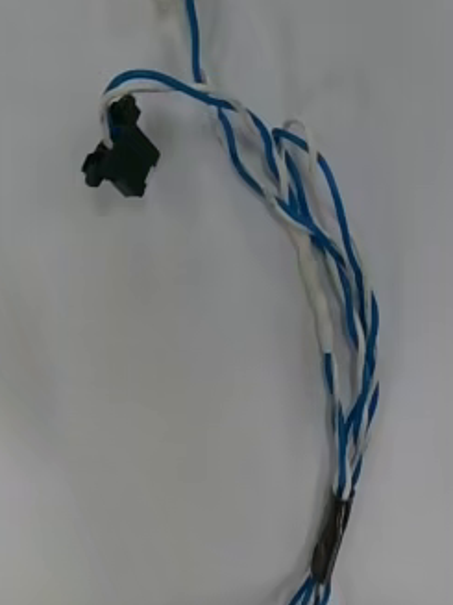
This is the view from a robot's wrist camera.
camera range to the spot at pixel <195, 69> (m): 0.114
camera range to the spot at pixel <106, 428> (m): 0.133
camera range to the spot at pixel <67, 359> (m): 0.130
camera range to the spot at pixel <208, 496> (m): 0.136
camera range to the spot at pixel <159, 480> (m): 0.136
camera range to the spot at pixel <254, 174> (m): 0.119
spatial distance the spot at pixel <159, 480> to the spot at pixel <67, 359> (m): 0.028
